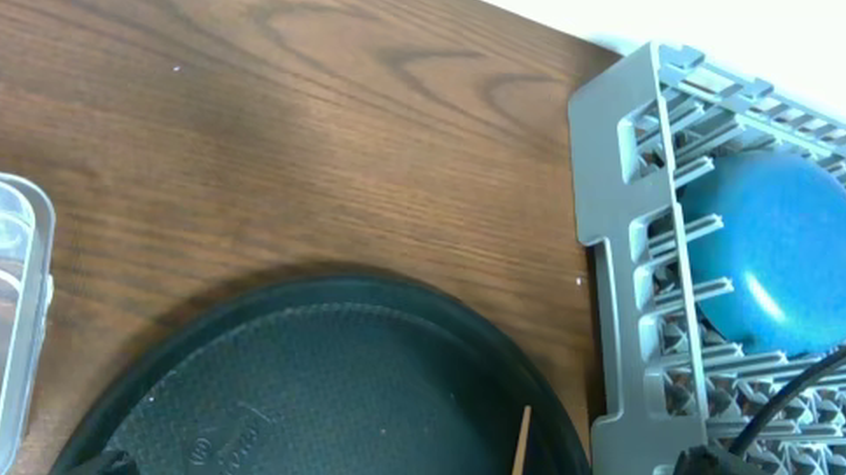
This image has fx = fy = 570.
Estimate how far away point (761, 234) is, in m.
0.459
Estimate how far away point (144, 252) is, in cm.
34.7
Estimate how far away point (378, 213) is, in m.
0.428
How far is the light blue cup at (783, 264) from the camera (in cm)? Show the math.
True size ≈ 17.6 cm
Edges: (767, 152), (797, 354)
Size in pixels = √((797 - 767)² + (354 - 152)²) = 204 px
Depth = focal length · true size / size in pixels = 570 · 17.6 / 204 = 49.2 cm
